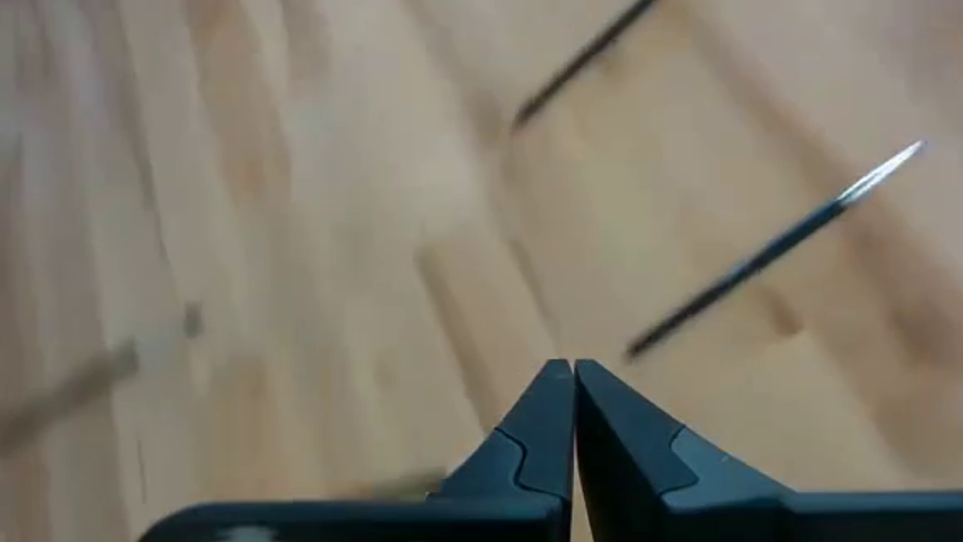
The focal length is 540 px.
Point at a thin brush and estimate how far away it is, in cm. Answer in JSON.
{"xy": [855, 193], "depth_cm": 21.7}
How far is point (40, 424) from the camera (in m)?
0.287
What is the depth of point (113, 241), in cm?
31.1
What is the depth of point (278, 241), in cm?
28.1
